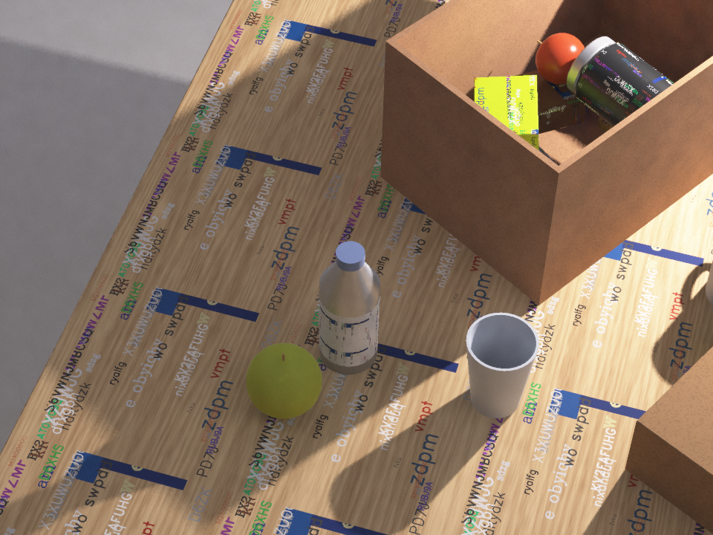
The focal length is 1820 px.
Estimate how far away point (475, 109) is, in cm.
192.0
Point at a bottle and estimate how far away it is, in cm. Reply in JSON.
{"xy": [349, 311], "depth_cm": 188.4}
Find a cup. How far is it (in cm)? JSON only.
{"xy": [500, 351], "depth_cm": 193.5}
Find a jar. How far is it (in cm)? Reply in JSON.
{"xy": [613, 80], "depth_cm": 204.2}
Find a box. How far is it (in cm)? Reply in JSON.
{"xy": [511, 103], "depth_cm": 206.5}
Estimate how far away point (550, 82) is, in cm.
212.9
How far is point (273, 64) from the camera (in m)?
2.270
